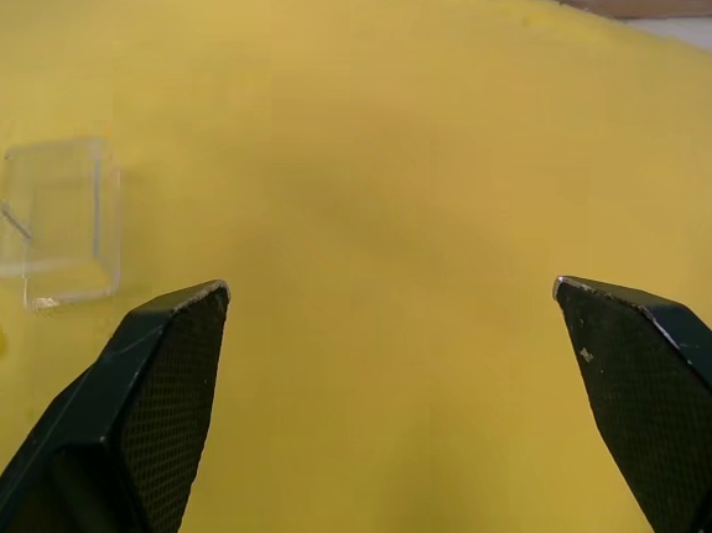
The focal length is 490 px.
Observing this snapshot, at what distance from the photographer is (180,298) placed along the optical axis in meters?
0.08

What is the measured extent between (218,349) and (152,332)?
2.8 cm

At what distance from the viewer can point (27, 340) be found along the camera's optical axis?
17.2 centimetres

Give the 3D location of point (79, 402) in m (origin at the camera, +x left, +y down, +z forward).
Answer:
(0.034, 0.017, 0.060)

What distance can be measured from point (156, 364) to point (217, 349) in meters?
0.03

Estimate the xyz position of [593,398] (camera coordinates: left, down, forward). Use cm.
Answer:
(-4.4, 2.4, 9.0)

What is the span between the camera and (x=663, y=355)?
0.07 m

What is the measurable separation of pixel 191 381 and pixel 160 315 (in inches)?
0.52

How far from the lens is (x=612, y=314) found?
0.267 feet

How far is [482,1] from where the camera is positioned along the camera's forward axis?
0.36 meters

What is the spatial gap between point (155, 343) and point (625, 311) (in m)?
0.07

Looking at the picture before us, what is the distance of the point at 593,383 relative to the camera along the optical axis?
0.09m

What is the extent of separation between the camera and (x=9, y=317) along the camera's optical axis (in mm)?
176

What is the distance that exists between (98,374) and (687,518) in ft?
0.26

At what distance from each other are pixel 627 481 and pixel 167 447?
73mm

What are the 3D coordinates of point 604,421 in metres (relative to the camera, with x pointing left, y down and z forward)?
(-0.044, 0.027, 0.086)

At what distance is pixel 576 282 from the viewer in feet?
0.31

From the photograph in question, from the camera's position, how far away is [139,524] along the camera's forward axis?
0.06 meters
